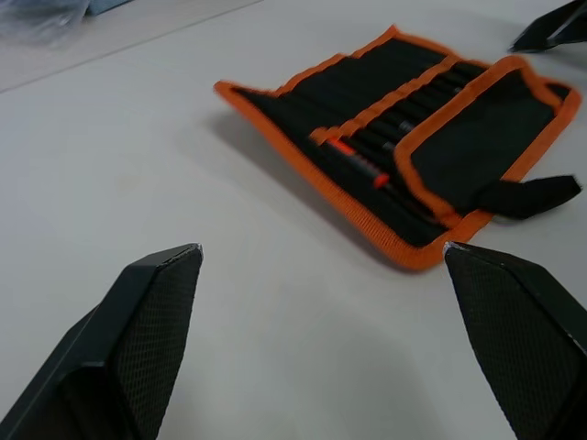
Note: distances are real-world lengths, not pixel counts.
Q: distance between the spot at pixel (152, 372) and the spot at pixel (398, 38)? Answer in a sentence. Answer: Taking depth into account, the spot at pixel (152, 372) and the spot at pixel (398, 38) are 326 millimetres apart.
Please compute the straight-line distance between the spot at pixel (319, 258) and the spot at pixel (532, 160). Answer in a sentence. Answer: Between the spot at pixel (319, 258) and the spot at pixel (532, 160), the distance is 148 millimetres.
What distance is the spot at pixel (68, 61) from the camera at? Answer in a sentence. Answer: From the lens, the spot at pixel (68, 61) is about 295 millimetres away.
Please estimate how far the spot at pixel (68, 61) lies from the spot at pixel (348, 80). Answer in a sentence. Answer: The distance from the spot at pixel (68, 61) to the spot at pixel (348, 80) is 232 millimetres.
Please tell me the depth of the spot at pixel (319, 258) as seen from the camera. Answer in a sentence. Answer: Along the camera's viewing axis, the spot at pixel (319, 258) is 166 millimetres out.
